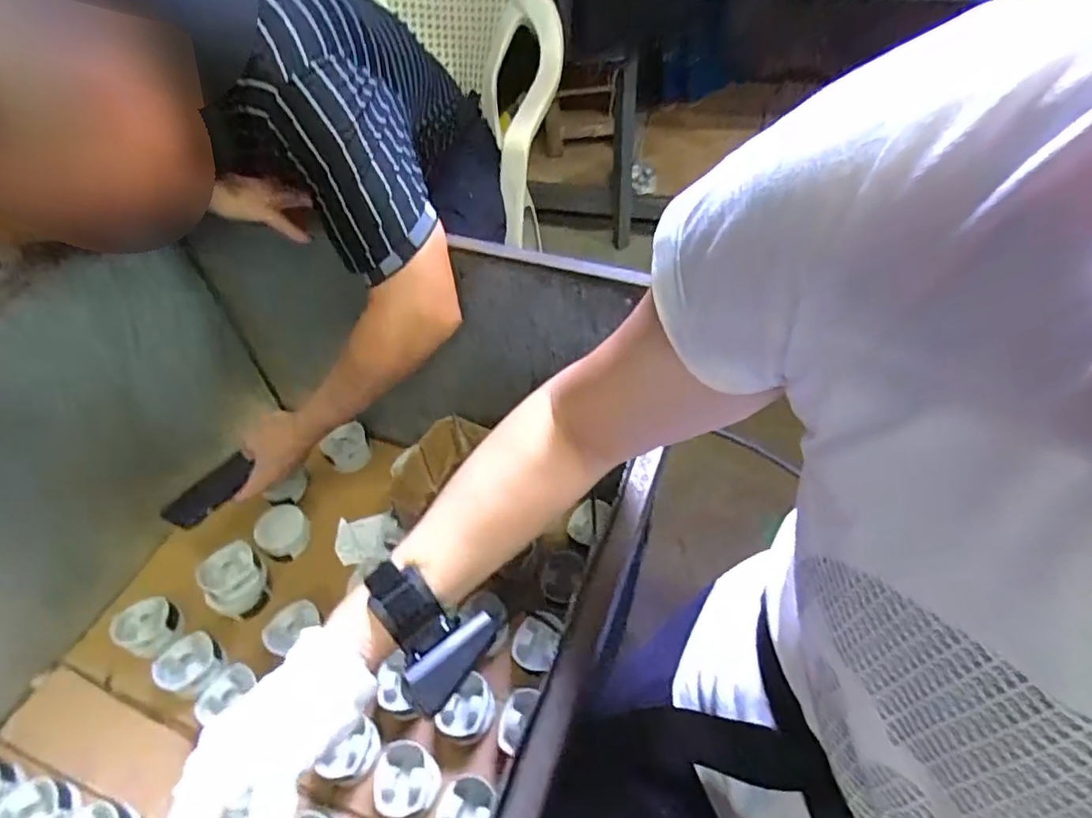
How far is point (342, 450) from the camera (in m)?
1.015
